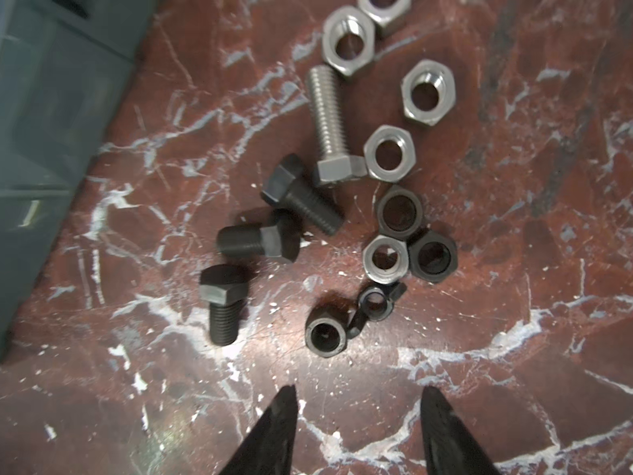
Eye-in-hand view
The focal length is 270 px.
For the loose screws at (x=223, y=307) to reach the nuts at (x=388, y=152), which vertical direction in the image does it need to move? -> up
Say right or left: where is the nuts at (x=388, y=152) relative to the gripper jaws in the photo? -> right
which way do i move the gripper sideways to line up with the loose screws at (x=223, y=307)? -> left
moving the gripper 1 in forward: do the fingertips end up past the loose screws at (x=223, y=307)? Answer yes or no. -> No.
